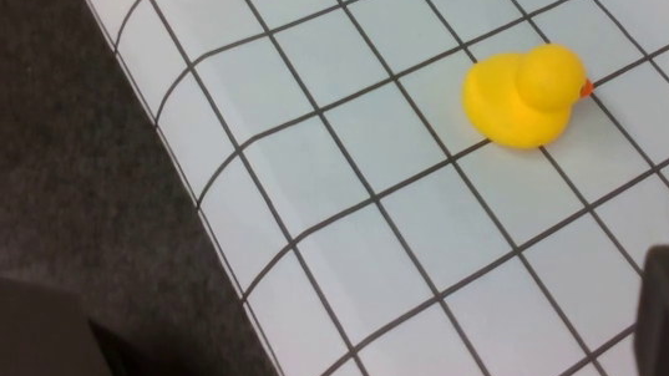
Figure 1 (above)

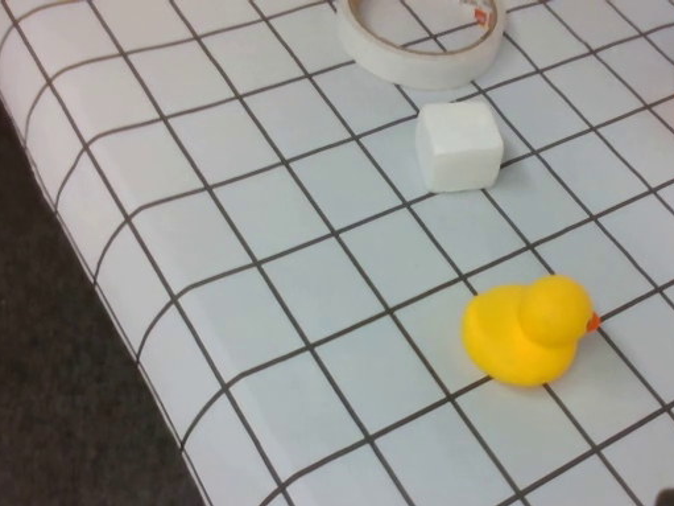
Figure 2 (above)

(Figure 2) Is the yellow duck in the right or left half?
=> right
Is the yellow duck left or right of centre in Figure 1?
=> right
